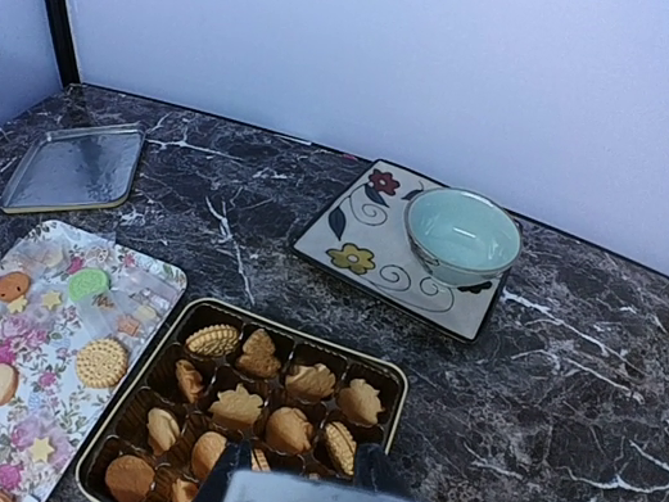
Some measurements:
Please report the distance between the lens and the point at [267, 337]. Answer in a sentence. -> The distance between the lens and the point at [267, 337] is 12.9 inches.
Estimate the true distance between the point at [166, 126] and the point at [267, 337]. Answer in a sentence. -> As the crow flies, the point at [166, 126] to the point at [267, 337] is 17.0 inches.
Please compute the straight-line distance between the point at [242, 93] and the point at [340, 402]. Answer in a sentence. -> A string stretched from the point at [242, 93] to the point at [340, 402] would measure 19.8 inches.
How far from the camera would you say the point at [68, 0] is? Answer in a sentence. -> By my estimate, the point at [68, 0] is 24.6 inches from the camera.
What's nearer the camera in this picture, the point at [166, 126] or the point at [13, 412]? Answer in a sentence. -> Comparing the point at [166, 126] with the point at [13, 412], the nearer to the camera is the point at [13, 412].
Calculate the distance from the point at [13, 412] to the point at [614, 13]. Answer in a sentence. -> The estimated distance from the point at [614, 13] to the point at [13, 412] is 28.1 inches.
Which is the more distant of the point at [614, 13] and the point at [340, 402]? Answer in a sentence. -> When the point at [614, 13] and the point at [340, 402] are compared by camera distance, the farther is the point at [614, 13].
